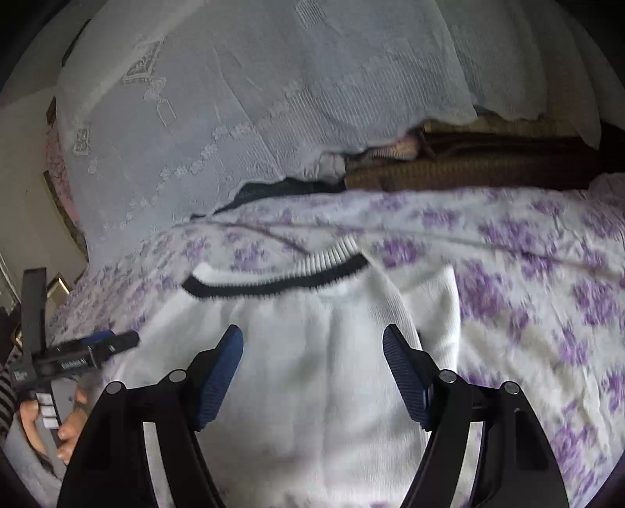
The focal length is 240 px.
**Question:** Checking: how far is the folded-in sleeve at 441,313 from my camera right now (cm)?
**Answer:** The camera is 17.7 centimeters from the folded-in sleeve at 441,313.

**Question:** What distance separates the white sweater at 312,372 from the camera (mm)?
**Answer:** Its depth is about 177 millimeters.

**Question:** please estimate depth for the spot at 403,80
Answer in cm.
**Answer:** It's about 32.3 centimeters away.

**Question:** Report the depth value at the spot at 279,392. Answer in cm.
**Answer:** 17.0 centimeters or so.

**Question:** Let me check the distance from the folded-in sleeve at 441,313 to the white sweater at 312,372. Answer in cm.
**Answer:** About 11.6 centimeters apart.

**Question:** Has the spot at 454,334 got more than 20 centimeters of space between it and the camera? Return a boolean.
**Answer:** false

